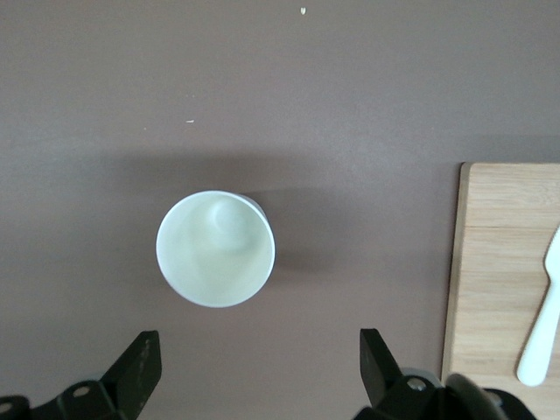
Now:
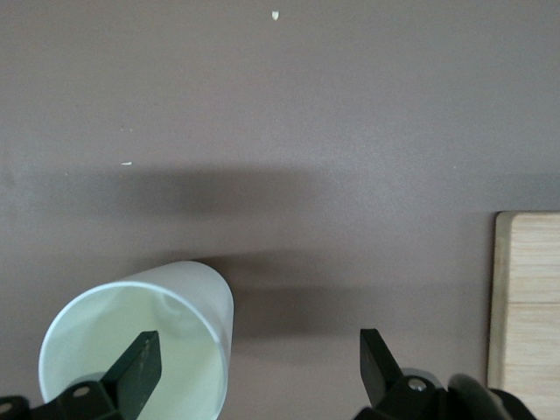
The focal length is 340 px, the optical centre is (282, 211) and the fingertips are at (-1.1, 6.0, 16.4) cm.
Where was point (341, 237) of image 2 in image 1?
[347, 179]
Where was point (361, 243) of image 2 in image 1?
[362, 184]
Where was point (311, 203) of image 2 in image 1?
[326, 153]
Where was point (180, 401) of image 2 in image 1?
[235, 282]
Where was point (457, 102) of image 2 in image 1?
[436, 79]
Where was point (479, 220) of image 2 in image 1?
[448, 168]
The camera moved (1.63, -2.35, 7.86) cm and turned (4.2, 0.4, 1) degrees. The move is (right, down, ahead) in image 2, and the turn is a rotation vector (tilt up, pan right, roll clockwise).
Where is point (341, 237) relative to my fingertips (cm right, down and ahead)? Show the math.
Same point in image 1: (347, 179)
Lens distortion: small
Without the rotation = (347, 179) rotated by (-4.2, -0.4, -1) degrees = (344, 203)
Shift in y = 203 - 237 = -34 px
Pixels from centre = 203 - 211 = -8 px
Depth = (focal length * move down - pixels from centre * move ahead) / shift = (340 * (-2.35) - (-8) * 7.86) / (-34) = (-799 - (-62.88)) / (-34) = -736.12 / (-34) = 21.7 cm
Right of the camera = (x - centre x) * depth / focal length = (341 - 282) * 21.7 / 340 = 3.8 cm
Down from the camera = (y - centre y) * depth / focal length = (237 - 211) * 21.7 / 340 = 1.7 cm
Offset = (right, down, depth) - fingertips = (3.8, 1.7, 21.7) - (-1.1, 6.0, 16.4) = (4.9, -4.3, 5.3) cm
Would the fingertips close on that exact spot? no
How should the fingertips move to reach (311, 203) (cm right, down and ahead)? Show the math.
Same point in image 1: (326, 153)
Lens distortion: small
Without the rotation = (326, 153) rotated by (-4.2, -0.4, -1) degrees = (322, 178)
Shift in y = 178 - 203 = -25 px
Pixels from centre = 178 - 211 = -33 px
Depth = (focal length * move down - pixels from centre * move ahead) / shift = (340 * (-2.35) - (-33) * 7.86) / (-25) = (-799 - (-259.38)) / (-25) = -539.62 / (-25) = 21.6 cm
Right of the camera = (x - centre x) * depth / focal length = (311 - 282) * 21.6 / 340 = 1.8 cm
Down from the camera = (y - centre y) * depth / focal length = (203 - 211) * 21.6 / 340 = -0.5 cm
Offset = (right, down, depth) - fingertips = (1.8, -0.5, 21.6) - (-1.1, 6.0, 16.4) = (2.9, -6.5, 5.2) cm
Would the fingertips close on that exact spot? no
